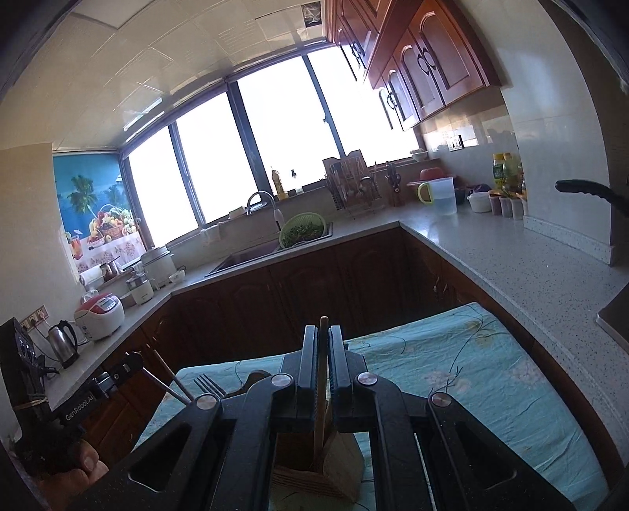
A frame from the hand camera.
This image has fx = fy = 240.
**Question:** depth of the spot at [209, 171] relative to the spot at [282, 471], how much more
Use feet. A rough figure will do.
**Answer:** 5 ft

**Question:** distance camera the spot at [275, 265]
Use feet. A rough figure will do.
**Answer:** 4 ft

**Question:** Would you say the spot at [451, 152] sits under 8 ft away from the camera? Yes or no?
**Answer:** yes

